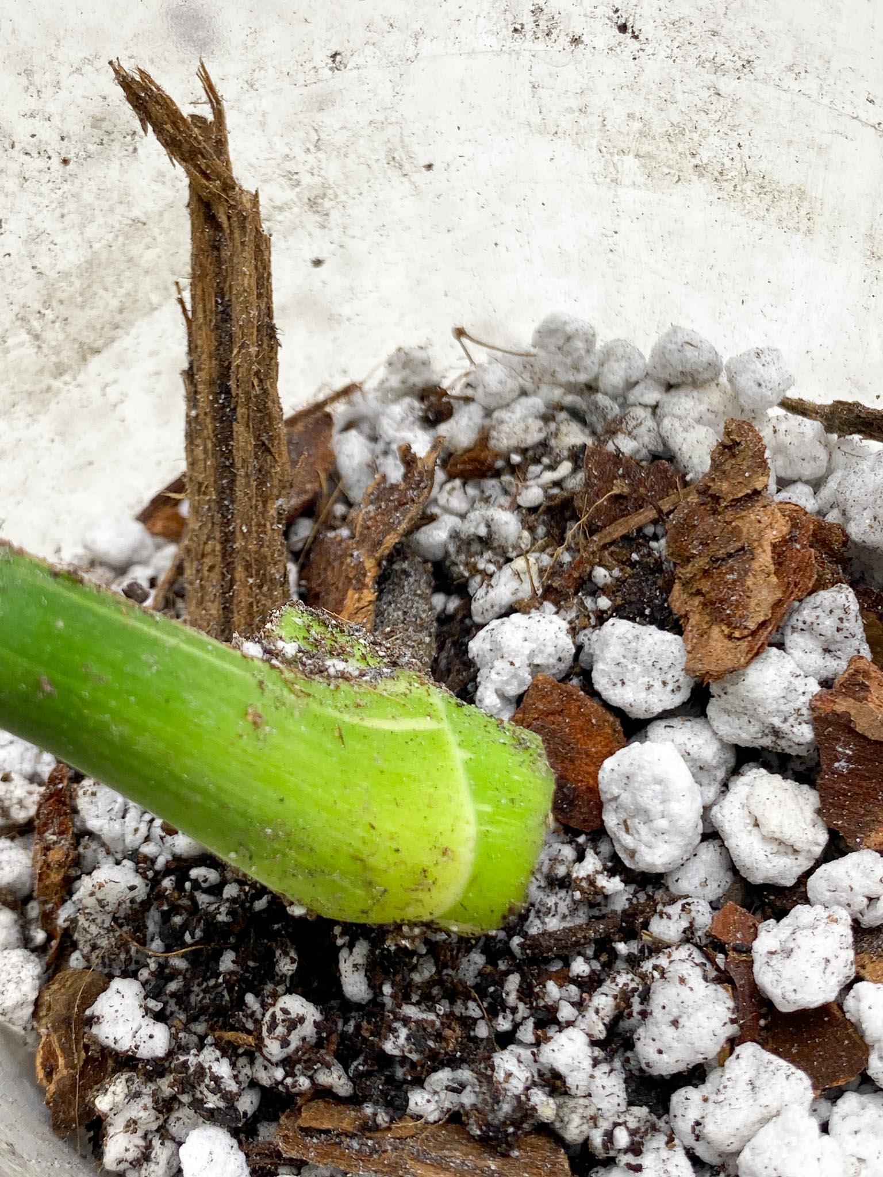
Could you tell me the width of the brown bark chip @ column 225, row 374? (Unit: centimetres) No need to be exact. Write numbers in words.
One centimetre
How far is the white perlite pellet @ column 737, row 1102 from me, looking through this camera? (Unit: centimetres) No need to be exact. Write numbers in words.
Eleven centimetres
What's the 3D distance the white perlite pellet @ column 737, row 1102 to the brown bark chip @ column 225, row 374? (Unit: centimetres) No need to be exact. Write numbers in words.
Nine centimetres
What's the real length of the brown bark chip @ column 225, row 374, longest dimension? (Unit: centimetres) No need to be exact. Write numbers in words.
Six centimetres
